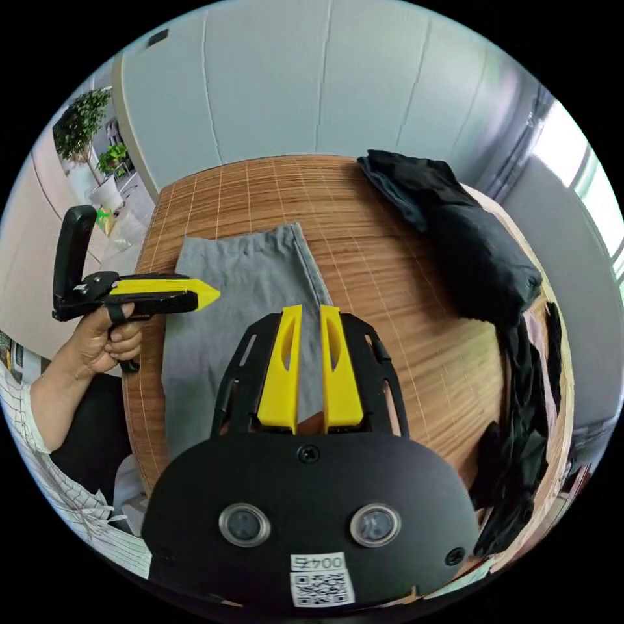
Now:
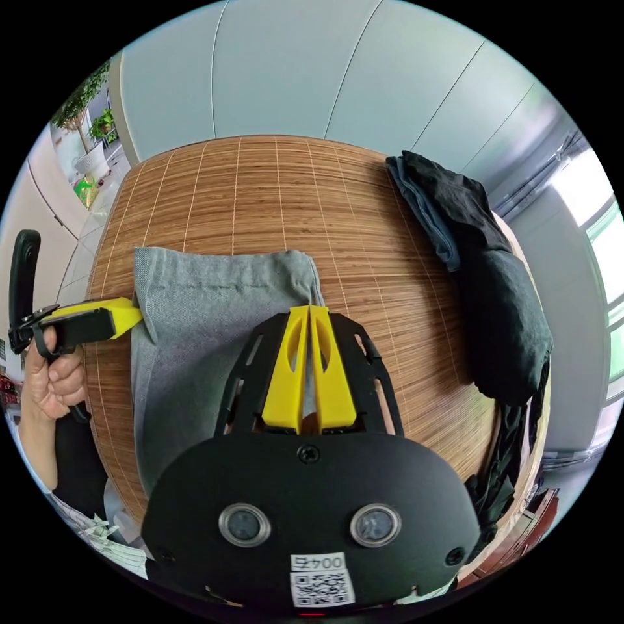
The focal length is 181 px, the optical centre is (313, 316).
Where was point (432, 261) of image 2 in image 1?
[404, 225]
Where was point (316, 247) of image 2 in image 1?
[307, 223]
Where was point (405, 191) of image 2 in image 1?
[373, 179]
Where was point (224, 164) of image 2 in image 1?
[238, 180]
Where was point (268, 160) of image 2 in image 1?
[268, 174]
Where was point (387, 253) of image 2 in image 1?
[363, 222]
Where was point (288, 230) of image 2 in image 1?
[287, 215]
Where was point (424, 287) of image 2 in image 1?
[397, 241]
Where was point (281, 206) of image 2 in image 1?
[281, 201]
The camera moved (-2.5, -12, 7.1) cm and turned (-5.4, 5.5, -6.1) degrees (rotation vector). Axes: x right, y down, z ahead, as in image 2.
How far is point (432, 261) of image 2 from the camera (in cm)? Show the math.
Same point in image 1: (404, 225)
Lens distortion: too large to triangulate
Depth ≈ 28.8 cm
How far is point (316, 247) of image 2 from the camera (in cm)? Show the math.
Same point in image 1: (307, 223)
Lens distortion: too large to triangulate
Depth ≈ 23.4 cm
